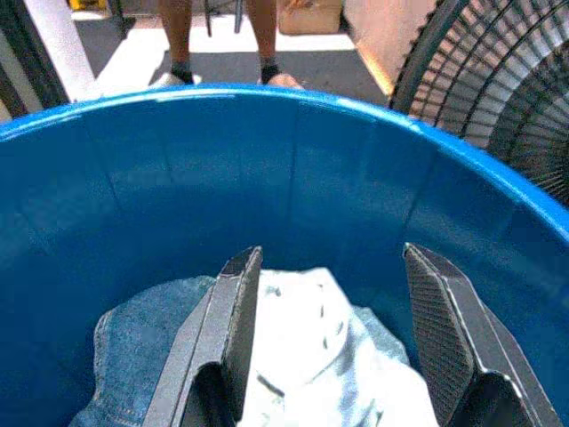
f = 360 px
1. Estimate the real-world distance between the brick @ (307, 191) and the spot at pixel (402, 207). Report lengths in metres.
Brick not visible
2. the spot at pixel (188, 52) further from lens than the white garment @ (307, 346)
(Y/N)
Y
